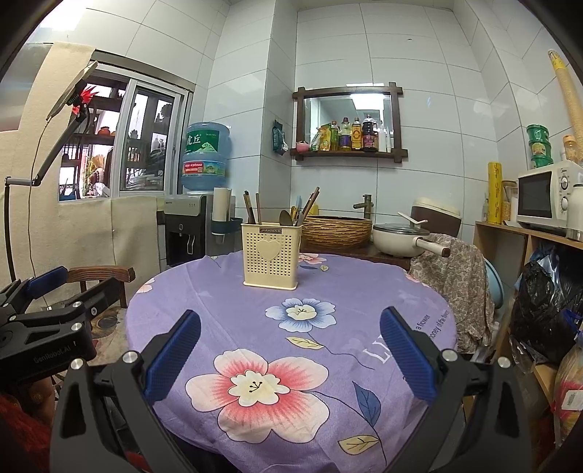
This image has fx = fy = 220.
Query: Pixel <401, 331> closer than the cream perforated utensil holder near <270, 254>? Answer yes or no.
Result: yes
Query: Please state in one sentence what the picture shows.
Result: The picture shows a robotic or hand-held gripper facing a cloth-covered table in a tiled, kitchen-like room.
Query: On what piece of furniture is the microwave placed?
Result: The microwave is placed on a wooden shelf unit.
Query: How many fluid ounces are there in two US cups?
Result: 16 US fluid ounces
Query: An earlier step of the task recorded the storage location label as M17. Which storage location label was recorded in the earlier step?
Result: The recorded storage location label was M17.
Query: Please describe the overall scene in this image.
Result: The image shows a white-tiled room with a table covered by a purple floral cloth, on which a cream basket of utensils stands. Behind the table are a wicker basket, a white pan and a wood-framed mirror with bottles in front of it, while a microwave sits on a shelf to the right. Black gripper fingers with blue parts are visible in the foreground.
